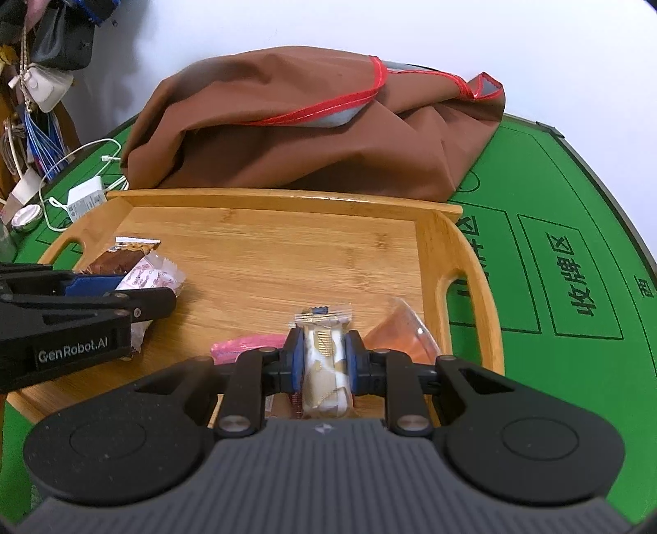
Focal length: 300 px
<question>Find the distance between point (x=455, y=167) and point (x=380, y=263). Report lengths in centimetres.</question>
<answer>~15.1 centimeters</answer>
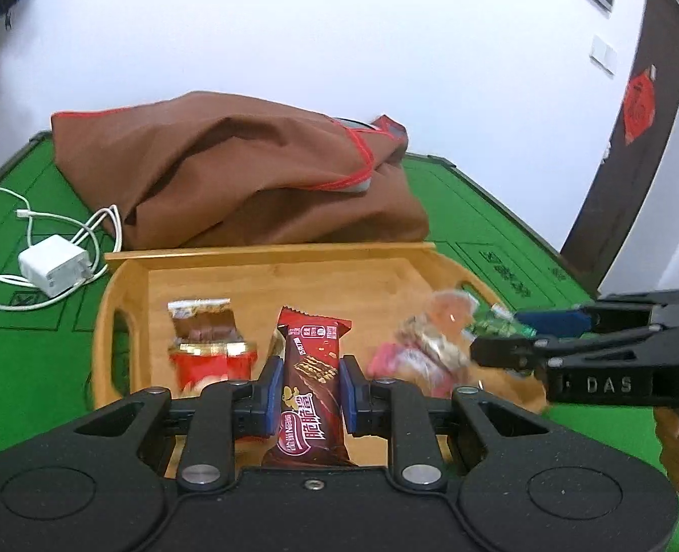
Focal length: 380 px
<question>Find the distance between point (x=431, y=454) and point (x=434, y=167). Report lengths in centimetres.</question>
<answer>~89.6 centimeters</answer>
